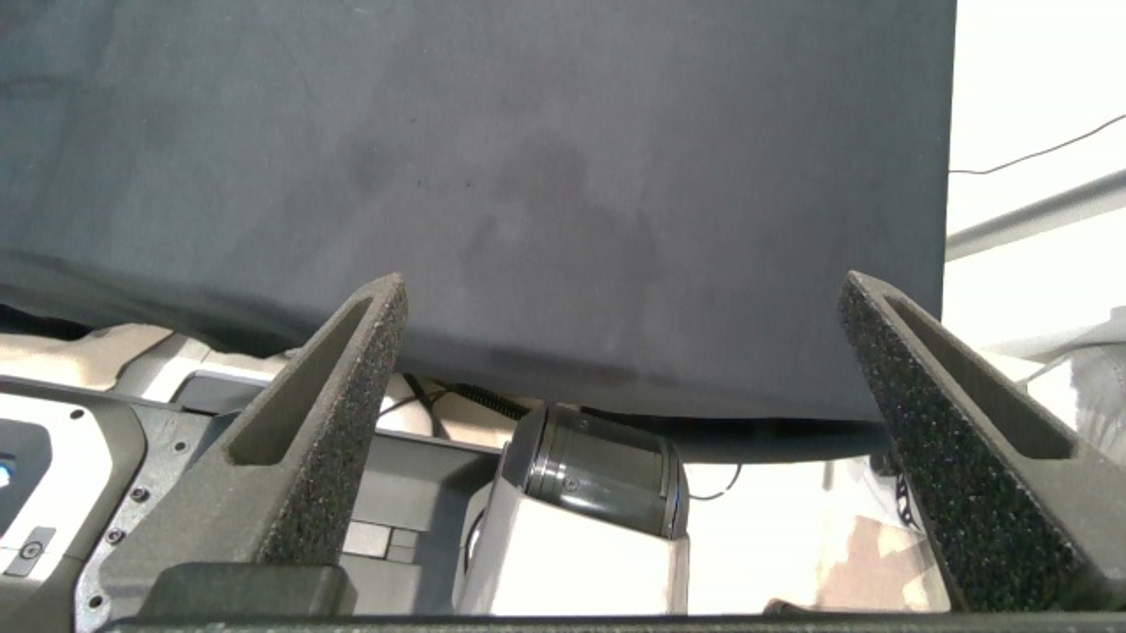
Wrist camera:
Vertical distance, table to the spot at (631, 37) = 0.000 m
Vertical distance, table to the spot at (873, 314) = 0.278 m
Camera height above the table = 0.377 m
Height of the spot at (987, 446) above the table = 0.305 m
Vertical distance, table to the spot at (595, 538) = 0.145 m
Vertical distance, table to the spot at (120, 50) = 0.000 m
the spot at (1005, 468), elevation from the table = 0.308 m
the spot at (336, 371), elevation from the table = 0.277 m
